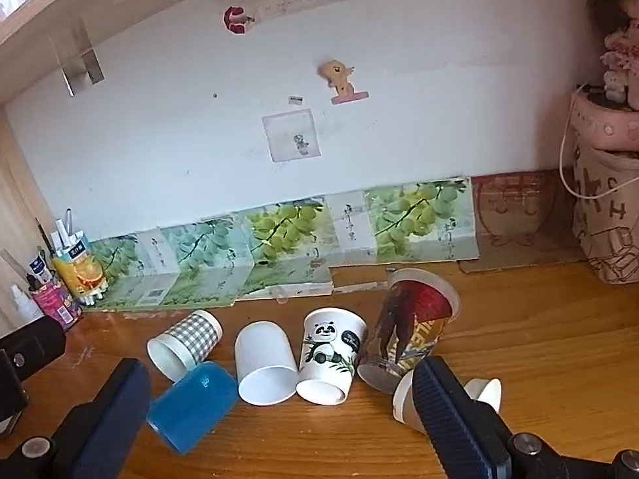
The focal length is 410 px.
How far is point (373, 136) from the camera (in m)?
0.526
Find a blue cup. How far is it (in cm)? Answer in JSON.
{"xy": [198, 401], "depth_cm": 40.3}
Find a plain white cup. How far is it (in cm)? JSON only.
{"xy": [268, 374], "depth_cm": 42.0}
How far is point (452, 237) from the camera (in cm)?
57.6
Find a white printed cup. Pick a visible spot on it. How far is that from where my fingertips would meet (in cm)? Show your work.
Where the fingertips would meet: pixel (287, 364), depth ≈ 12.9 cm
White printed cup: pixel (333, 333), depth ≈ 41.1 cm
Forward = object depth − fingertip depth = 41.1 − 12.9 = 28.2 cm
Right of the fingertips ≈ 5.1 cm
Down from the fingertips ≈ 4.6 cm
Total distance = √(forward² + right² + down²) = √(28.2² + 5.1² + 4.6²) = 29.0 cm
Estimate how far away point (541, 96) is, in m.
0.424
